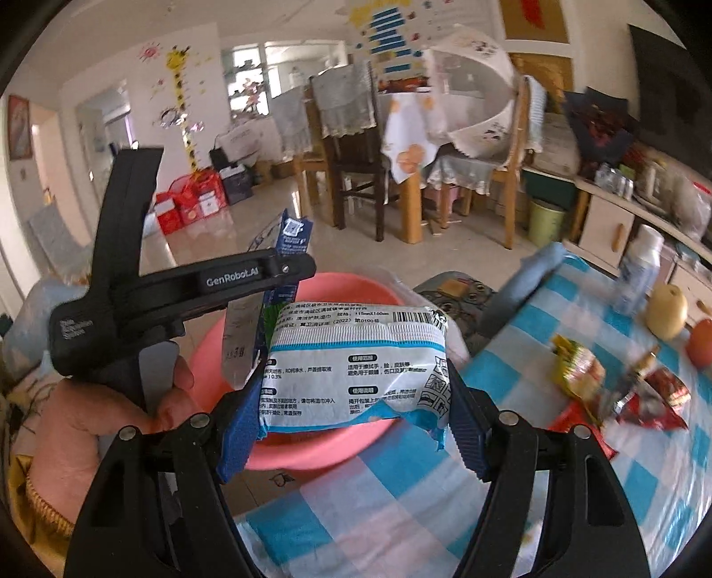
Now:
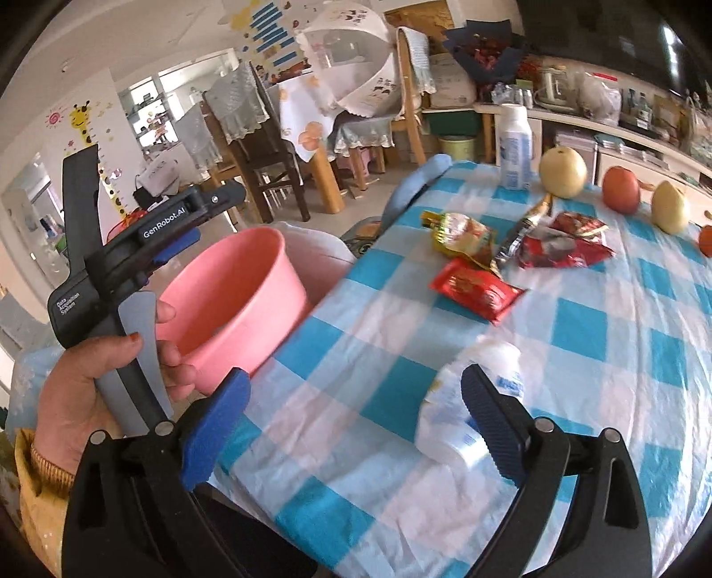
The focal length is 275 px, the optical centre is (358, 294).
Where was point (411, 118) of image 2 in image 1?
[512, 172]
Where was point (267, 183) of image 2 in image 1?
[349, 189]
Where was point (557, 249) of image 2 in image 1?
[650, 412]
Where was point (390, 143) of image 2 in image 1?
[485, 191]
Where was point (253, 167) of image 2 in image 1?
[341, 169]
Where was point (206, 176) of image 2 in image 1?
[288, 159]
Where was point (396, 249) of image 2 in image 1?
[511, 360]
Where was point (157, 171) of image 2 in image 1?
[240, 138]
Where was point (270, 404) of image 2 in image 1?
[348, 513]
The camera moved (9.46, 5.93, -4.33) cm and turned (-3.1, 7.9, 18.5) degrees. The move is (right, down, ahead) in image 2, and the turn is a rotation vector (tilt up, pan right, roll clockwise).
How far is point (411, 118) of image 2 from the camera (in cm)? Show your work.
Same point in image 1: (512, 172)
Lens distortion: too large to triangulate
Estimated depth ≈ 113.9 cm
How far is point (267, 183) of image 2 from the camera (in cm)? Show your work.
Same point in image 1: (349, 189)
Lens distortion: too large to triangulate
Estimated depth ≈ 150.6 cm
